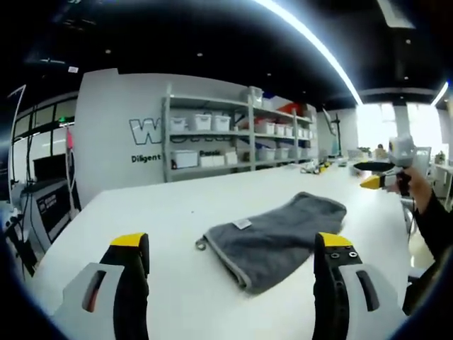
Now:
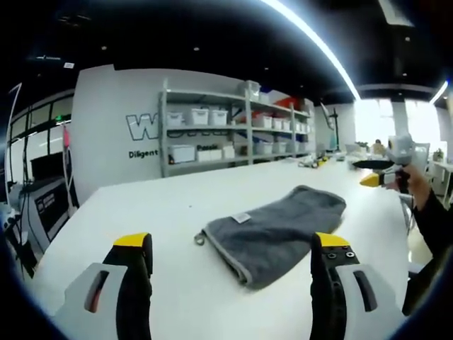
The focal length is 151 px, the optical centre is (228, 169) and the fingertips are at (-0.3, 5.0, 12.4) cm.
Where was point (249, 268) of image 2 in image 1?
[248, 273]
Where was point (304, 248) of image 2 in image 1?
[304, 254]
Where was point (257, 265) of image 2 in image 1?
[257, 271]
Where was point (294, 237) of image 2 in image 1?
[294, 244]
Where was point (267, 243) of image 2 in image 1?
[268, 249]
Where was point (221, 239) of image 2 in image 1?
[222, 245]
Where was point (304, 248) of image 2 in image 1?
[303, 254]
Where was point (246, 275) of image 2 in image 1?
[246, 280]
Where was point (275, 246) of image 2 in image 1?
[276, 253]
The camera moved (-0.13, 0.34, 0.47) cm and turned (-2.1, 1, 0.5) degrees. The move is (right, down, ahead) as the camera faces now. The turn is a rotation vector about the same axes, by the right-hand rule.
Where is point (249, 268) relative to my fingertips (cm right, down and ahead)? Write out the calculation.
Match in image 1: (248, 273)
Lens distortion: too large to triangulate
Depth by eye: about 17.0 cm
Right of the camera: about 2.7 cm
Down from the camera: about 13.3 cm
Offset = (right, down, depth) - fingertips = (2.7, 13.3, 17.0) - (-0.3, 5.0, 12.4) = (3.0, 8.3, 4.6) cm
Would the fingertips close on that exact spot? no
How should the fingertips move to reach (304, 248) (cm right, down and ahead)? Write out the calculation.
Match in image 1: (304, 254)
Lens distortion: too large to triangulate
Depth by eye: about 20.0 cm
Right of the camera: about 12.5 cm
Down from the camera: about 13.0 cm
Offset = (right, down, depth) - fingertips = (12.5, 13.0, 20.0) - (-0.3, 5.0, 12.4) = (12.8, 8.0, 7.6) cm
Would the fingertips close on that exact spot? no
